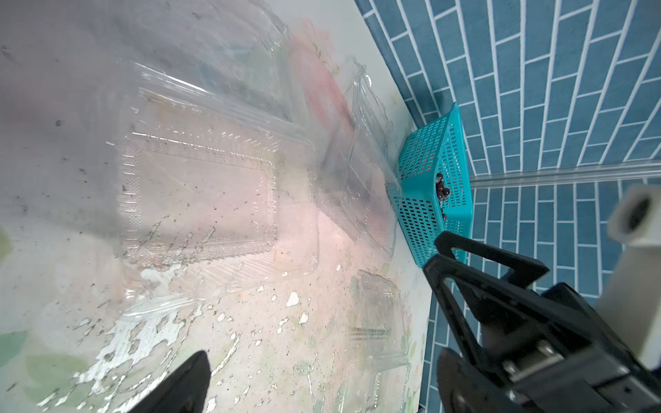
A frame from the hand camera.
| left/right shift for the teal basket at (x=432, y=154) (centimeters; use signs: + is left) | -21.1 |
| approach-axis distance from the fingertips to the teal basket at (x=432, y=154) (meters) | 0.390 |
